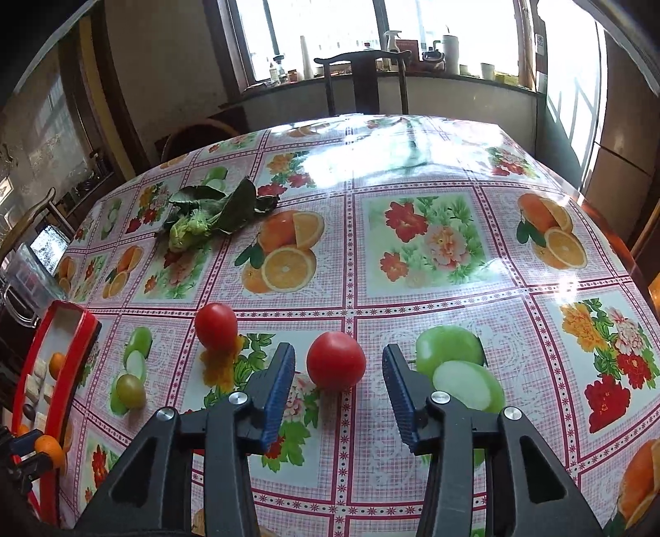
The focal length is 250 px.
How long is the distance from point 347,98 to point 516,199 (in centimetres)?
121.2

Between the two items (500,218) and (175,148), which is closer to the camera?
(500,218)

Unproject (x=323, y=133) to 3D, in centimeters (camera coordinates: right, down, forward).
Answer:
(-1.8, -21.0, 30.9)

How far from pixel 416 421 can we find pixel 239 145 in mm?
398

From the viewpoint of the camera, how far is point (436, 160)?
236 millimetres

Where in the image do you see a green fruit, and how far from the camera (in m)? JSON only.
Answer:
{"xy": [130, 391], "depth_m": 0.124}

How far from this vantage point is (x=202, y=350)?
0.16 meters

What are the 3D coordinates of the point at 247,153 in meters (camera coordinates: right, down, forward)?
(-0.128, -0.187, 0.312)

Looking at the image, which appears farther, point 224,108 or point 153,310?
point 224,108

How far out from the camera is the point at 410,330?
0.493 feet

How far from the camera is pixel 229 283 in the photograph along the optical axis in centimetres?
20.2

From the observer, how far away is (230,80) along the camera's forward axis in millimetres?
1035

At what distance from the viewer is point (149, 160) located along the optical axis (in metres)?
1.28

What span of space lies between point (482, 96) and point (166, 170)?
147.3cm

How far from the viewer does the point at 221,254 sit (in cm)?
22.7

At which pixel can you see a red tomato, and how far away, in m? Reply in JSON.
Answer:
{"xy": [336, 366], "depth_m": 0.119}

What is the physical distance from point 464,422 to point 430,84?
4.753 feet

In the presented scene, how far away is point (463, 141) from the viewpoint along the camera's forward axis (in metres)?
0.26

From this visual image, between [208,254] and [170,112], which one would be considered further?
[170,112]
